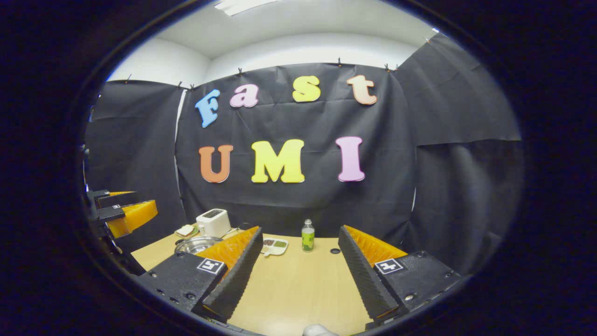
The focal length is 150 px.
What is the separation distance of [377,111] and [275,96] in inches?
27.52

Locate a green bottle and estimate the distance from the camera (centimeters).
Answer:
(307, 236), 65.2 centimeters

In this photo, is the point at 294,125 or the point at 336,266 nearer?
the point at 336,266

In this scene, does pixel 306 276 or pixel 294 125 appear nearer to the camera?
pixel 306 276

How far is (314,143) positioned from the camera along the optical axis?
91.8 centimetres

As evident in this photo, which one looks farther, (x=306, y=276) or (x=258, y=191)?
(x=258, y=191)

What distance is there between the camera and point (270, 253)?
0.632 m

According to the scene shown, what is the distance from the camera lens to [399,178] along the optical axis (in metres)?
0.793

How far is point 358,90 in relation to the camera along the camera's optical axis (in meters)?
0.820

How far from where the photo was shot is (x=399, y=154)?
30.94 inches

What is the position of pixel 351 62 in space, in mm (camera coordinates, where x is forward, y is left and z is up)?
(815, -399, 962)

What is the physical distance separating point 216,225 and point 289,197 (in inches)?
19.90

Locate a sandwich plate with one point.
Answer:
(186, 229)

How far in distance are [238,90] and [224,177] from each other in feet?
2.556

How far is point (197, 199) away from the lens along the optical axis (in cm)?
98.3

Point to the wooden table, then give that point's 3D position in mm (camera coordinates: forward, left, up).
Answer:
(298, 284), at (422, 6, -493)

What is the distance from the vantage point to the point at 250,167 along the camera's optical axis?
38.49 inches

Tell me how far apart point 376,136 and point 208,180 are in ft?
3.976

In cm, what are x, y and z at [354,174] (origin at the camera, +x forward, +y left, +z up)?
(86.1, -32.5, -2.0)

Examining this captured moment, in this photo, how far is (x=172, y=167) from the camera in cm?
82.0
